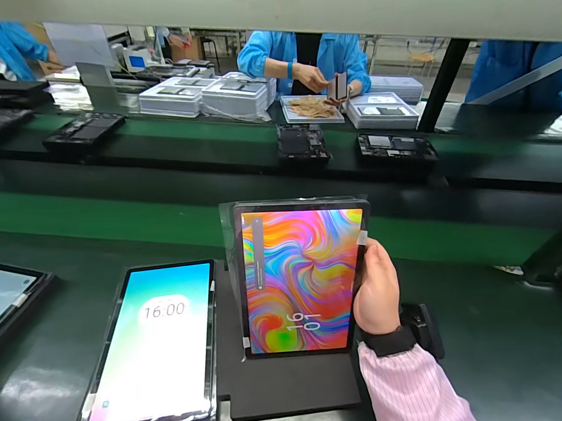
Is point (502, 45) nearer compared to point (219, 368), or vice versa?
point (219, 368)

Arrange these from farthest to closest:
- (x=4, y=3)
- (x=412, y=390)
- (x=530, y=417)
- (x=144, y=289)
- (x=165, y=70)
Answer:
1. (x=165, y=70)
2. (x=144, y=289)
3. (x=530, y=417)
4. (x=4, y=3)
5. (x=412, y=390)

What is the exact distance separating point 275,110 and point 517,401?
1.26 meters

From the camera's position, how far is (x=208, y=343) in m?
0.42

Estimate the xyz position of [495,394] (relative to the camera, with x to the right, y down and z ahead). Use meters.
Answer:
(0.328, 0.282, 0.405)

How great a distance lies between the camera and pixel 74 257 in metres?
0.54

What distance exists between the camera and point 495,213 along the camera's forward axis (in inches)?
35.50

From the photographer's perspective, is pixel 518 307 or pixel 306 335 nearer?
pixel 306 335

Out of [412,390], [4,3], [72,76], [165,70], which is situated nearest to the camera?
[412,390]

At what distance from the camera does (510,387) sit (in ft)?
1.34

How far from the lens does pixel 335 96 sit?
106.1 centimetres

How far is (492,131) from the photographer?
1.21 m

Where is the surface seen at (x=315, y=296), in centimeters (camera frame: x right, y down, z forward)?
(4.8, 12.1, 37.3)

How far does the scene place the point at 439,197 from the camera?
30.40 inches

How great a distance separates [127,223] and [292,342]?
52.6 cm

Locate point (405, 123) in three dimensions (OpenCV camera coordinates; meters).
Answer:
(0.484, -0.340, 1.035)

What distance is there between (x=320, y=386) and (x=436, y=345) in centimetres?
18.3

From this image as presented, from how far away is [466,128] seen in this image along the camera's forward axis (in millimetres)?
1270

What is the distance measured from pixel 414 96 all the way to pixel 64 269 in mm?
1597

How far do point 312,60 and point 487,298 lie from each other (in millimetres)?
1185

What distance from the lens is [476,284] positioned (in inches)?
22.59

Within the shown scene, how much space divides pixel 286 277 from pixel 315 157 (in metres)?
0.58

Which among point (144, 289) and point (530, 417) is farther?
point (144, 289)
